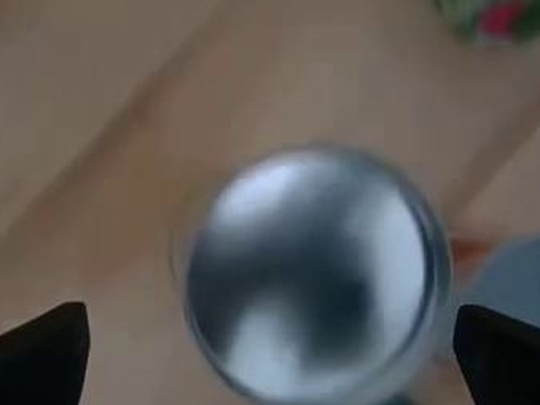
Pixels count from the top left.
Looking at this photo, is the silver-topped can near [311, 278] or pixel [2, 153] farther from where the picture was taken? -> Pixel [2, 153] is further away.
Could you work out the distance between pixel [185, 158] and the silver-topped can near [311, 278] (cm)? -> I'd say 10.8cm.
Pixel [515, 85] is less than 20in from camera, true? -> yes
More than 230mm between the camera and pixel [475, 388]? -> no
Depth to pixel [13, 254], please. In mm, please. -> Pixel [13, 254] sits about 204mm away.
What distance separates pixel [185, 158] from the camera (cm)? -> About 21.8cm.
